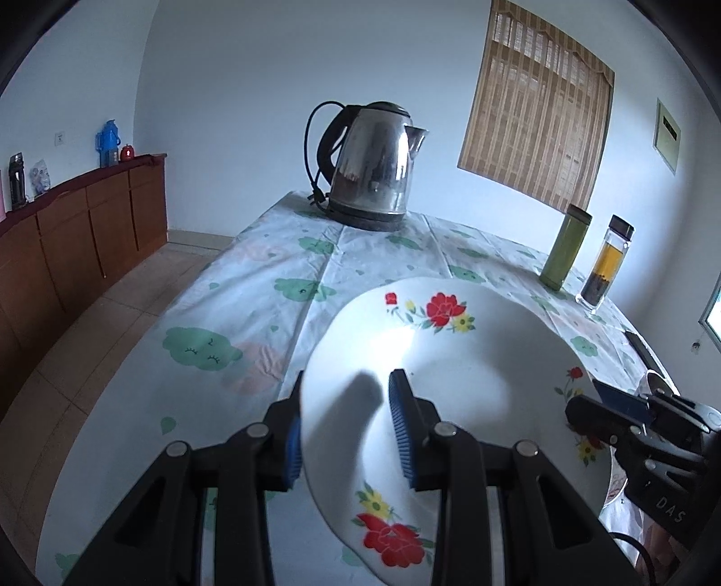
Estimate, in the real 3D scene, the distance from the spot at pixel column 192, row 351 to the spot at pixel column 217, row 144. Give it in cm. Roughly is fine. 193 centimetres.
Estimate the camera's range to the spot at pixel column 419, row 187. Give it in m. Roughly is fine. 1.61 metres.
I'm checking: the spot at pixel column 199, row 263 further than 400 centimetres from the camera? No.
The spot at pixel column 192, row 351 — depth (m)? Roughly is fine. 0.19 metres.
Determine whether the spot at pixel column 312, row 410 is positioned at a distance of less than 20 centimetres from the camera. Yes.
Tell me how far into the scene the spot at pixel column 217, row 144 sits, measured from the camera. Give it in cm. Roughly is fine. 150 centimetres.
